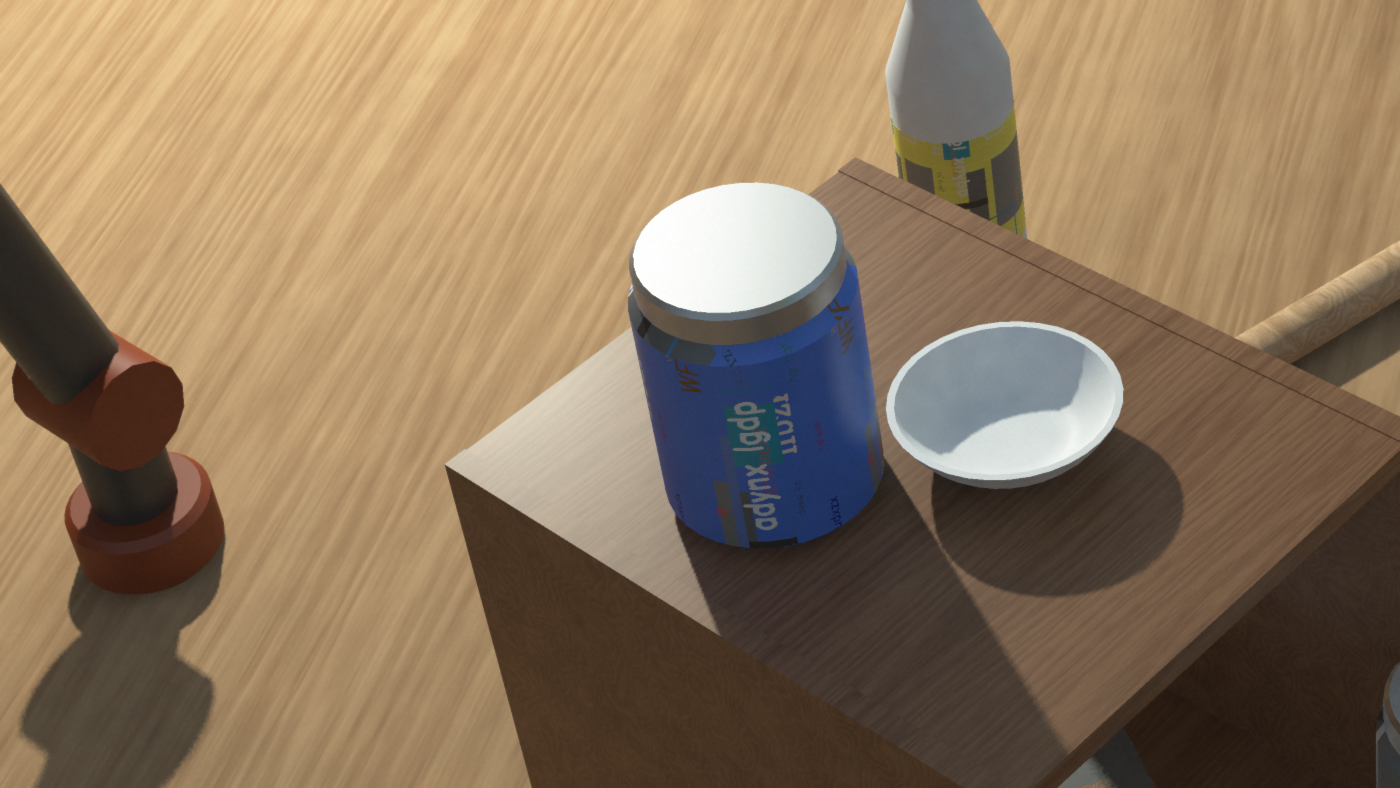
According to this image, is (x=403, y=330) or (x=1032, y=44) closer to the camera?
(x=403, y=330)

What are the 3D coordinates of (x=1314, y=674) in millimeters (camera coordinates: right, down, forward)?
(250, 114, 1281)

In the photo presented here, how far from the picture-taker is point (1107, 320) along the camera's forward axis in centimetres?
123.2

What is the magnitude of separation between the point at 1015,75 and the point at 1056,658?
27.22 inches

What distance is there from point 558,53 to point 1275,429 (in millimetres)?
739

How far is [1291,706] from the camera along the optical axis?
4.286 feet

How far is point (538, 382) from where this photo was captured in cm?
160.0

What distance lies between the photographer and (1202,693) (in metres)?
1.350

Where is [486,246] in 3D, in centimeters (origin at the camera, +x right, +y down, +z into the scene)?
(-11.4, -7.9, 169.1)

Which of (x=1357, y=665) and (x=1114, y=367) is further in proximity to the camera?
(x=1357, y=665)

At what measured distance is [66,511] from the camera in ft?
5.015

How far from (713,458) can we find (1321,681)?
304 mm

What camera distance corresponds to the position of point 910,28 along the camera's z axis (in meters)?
1.489

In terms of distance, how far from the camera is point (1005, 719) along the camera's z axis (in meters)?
1.084

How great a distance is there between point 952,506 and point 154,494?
490 mm

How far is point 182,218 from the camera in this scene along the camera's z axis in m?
1.750

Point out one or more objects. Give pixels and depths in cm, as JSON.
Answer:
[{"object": "jar", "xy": [755, 365], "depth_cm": 109.7}]

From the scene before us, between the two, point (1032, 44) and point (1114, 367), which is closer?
point (1114, 367)
